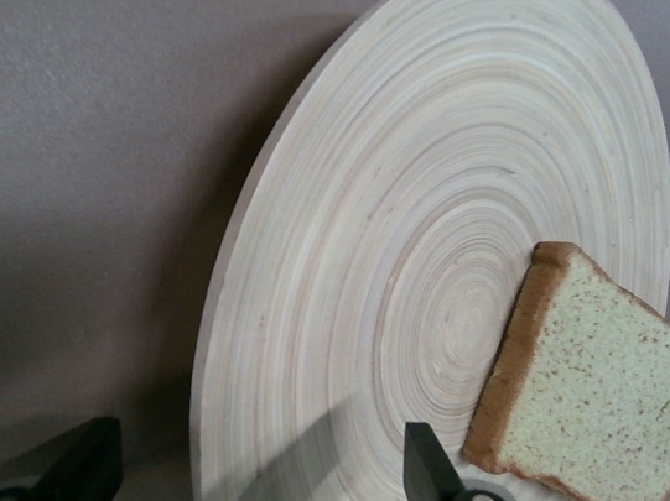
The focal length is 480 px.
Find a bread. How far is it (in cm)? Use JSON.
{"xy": [581, 412], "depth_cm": 23.4}
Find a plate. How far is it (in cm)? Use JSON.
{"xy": [479, 121], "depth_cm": 19.5}
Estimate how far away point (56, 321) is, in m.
0.130
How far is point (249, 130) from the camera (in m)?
0.158
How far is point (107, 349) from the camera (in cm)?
13.9
